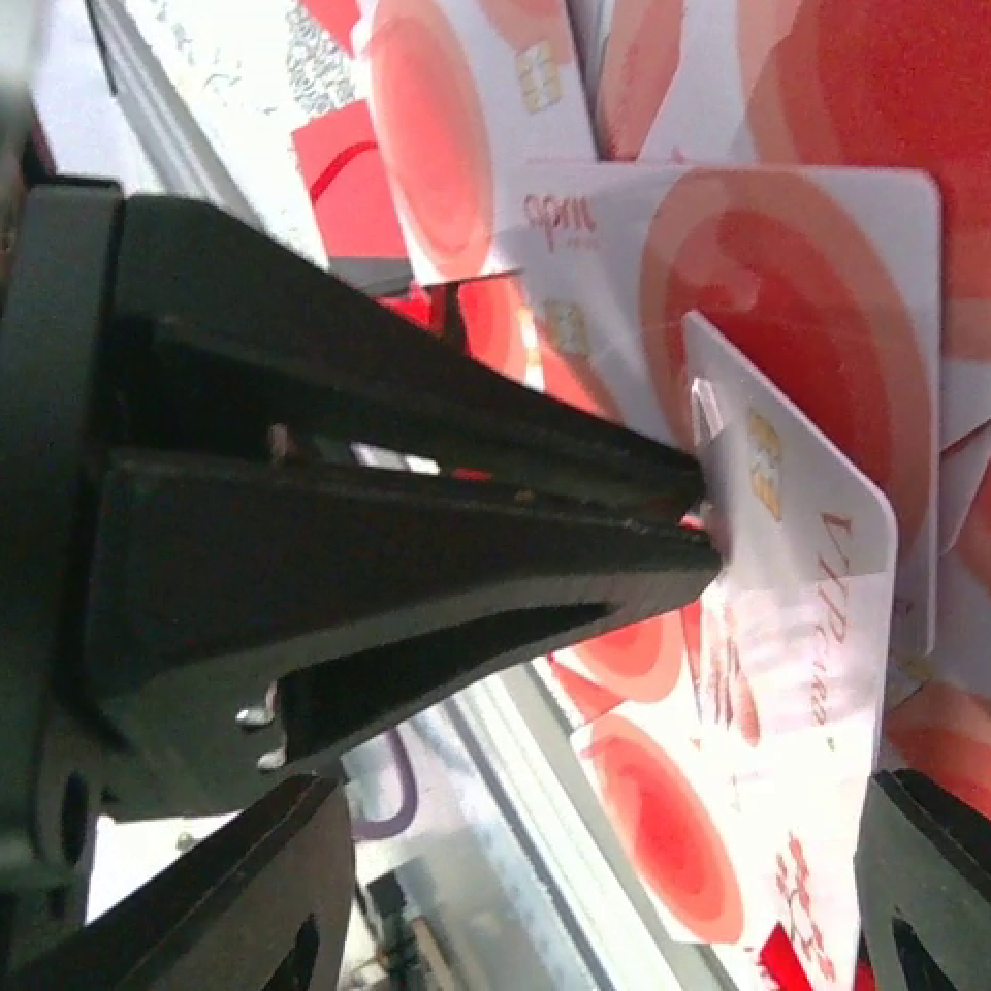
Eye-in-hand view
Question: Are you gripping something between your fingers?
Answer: Yes, I'm gripping a card.

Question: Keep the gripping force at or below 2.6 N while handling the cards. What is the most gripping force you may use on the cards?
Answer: 2.6 N

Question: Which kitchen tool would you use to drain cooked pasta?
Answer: A colander

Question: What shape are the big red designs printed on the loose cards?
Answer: Nested rounded ovals

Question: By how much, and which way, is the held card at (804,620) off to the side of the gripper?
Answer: Right: 2.4 centimetres

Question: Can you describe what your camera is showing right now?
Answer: My black gripper fingers are pinching a white card with gold contacts and red lettering. Behind it are overlapping white cards printed with red and orange rounded designs. A pale metallic frame runs diagonally past them, with a blurry background beyond.

